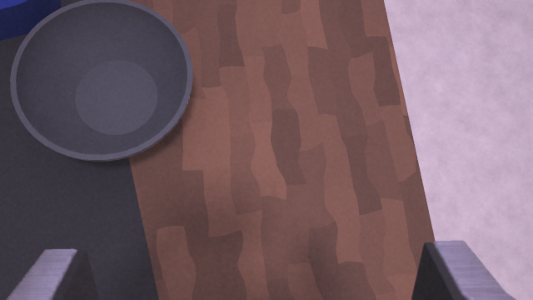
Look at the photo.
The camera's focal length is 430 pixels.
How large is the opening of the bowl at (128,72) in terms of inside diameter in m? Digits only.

0.10

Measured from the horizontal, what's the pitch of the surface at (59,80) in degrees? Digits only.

45

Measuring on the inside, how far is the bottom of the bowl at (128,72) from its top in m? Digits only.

0.03

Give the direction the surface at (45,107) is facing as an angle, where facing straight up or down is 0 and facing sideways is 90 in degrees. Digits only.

53

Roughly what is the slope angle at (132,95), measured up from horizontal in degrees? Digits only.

0

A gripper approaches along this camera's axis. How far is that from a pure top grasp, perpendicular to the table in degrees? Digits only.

16

